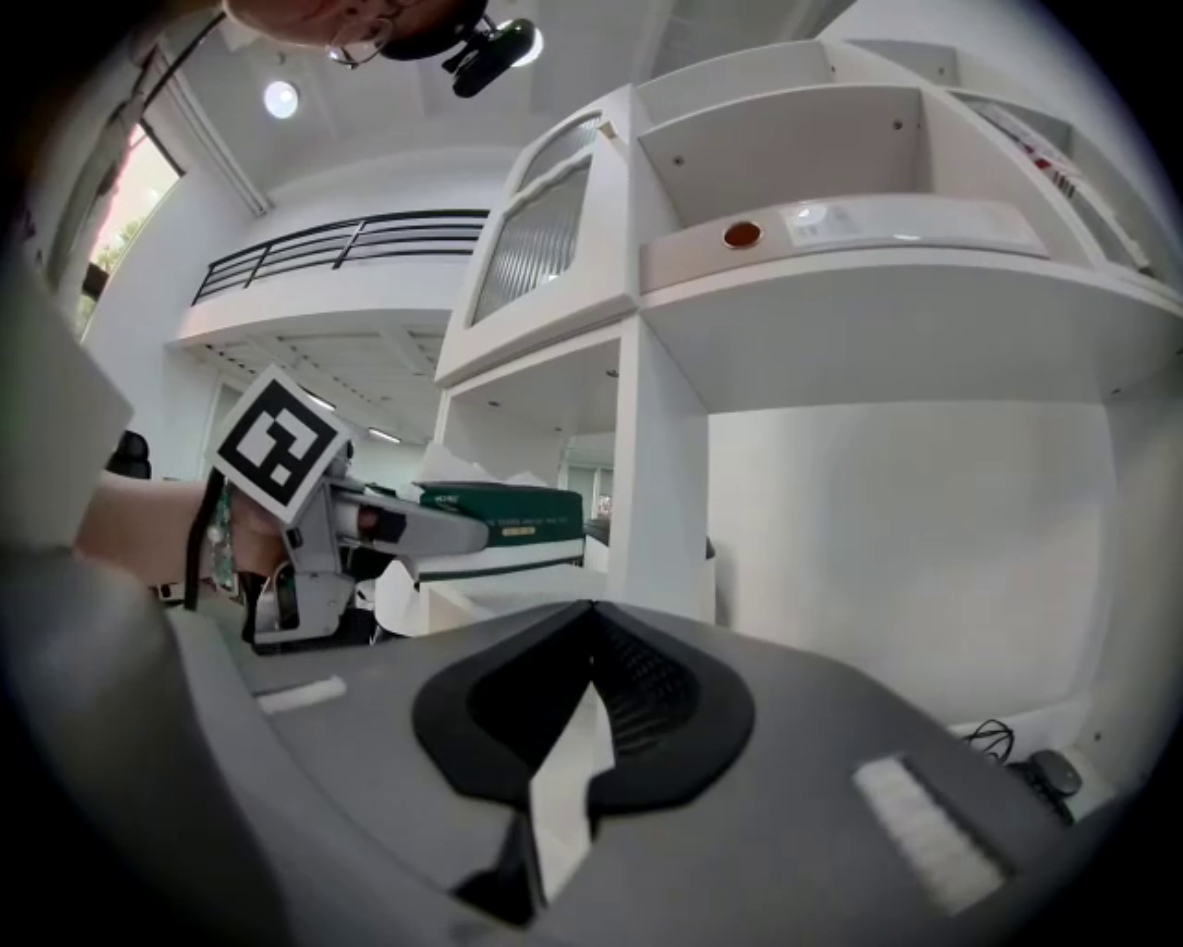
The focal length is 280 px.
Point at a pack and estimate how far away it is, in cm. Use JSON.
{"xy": [494, 515], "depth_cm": 20.9}
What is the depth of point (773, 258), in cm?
13.5
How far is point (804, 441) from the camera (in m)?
0.751
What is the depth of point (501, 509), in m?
0.213
